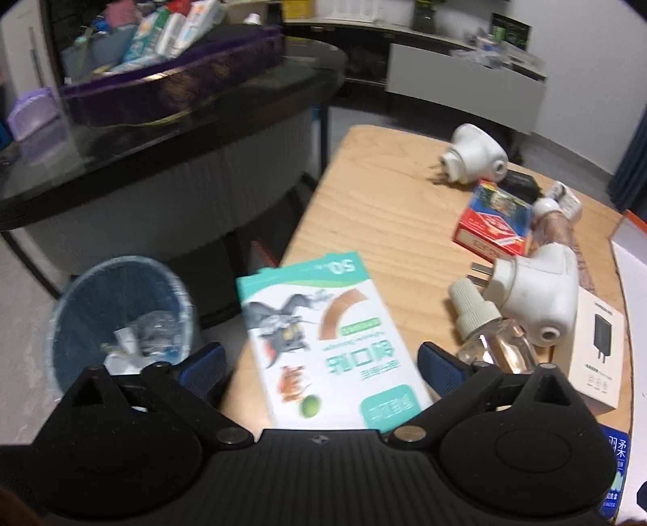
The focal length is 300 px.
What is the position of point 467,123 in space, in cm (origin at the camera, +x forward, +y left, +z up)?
(130.2, -75.9, 79.9)

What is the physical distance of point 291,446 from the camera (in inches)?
2.22

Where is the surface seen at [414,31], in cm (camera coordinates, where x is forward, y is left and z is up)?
(91.6, -38.6, 102.7)

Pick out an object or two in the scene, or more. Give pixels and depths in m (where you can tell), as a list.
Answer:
- wooden table (388, 211): 0.254 m
- red box (491, 225): 0.219 m
- white-and-green cartoon box (328, 348): 0.148 m
- dark glass table (170, 134)
- blue waste bin (117, 320): 0.385 m

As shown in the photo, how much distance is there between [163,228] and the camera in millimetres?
352

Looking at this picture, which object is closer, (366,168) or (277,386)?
(277,386)

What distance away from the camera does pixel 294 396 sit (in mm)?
136

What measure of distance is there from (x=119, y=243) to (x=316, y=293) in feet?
1.041

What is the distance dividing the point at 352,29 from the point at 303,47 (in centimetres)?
78.6

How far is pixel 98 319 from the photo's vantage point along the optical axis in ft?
1.206

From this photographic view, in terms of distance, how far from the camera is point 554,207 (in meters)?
0.222

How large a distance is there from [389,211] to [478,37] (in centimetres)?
127.8

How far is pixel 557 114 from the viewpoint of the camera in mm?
1095

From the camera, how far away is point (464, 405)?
70 mm

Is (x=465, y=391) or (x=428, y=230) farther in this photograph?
(x=428, y=230)

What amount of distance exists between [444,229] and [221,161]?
279 millimetres

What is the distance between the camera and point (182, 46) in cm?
32.3

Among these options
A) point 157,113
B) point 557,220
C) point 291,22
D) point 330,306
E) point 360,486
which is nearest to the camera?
point 360,486
